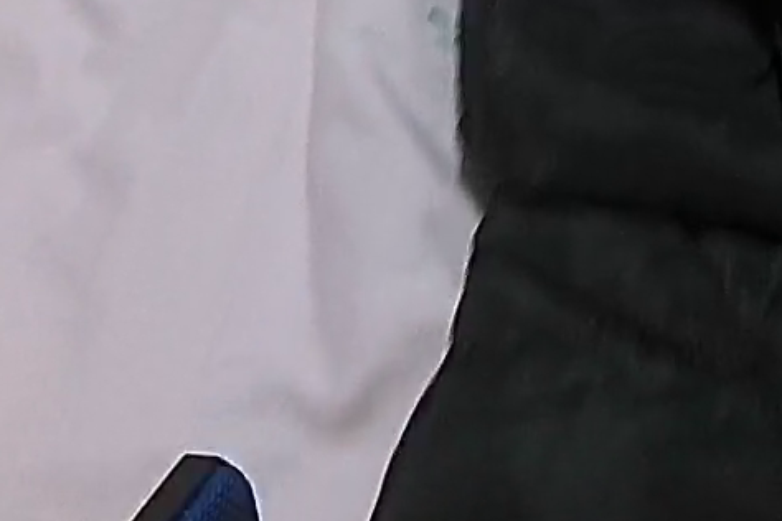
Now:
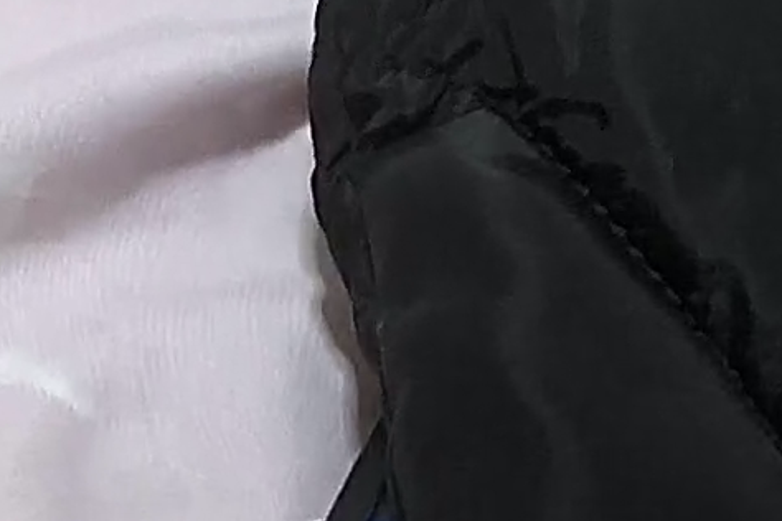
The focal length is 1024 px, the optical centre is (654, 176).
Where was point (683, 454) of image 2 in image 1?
out of view
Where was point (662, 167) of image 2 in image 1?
out of view
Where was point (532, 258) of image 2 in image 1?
out of view
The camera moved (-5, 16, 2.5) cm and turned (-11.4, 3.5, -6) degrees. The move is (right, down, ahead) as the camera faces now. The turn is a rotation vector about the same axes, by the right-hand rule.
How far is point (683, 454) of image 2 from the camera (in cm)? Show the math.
Match in image 1: out of view, so can't triangulate
Depth by eye ≈ 10.2 cm
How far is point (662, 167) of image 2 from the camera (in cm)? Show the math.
Match in image 1: out of view, so can't triangulate
Depth by eye ≈ 12.0 cm
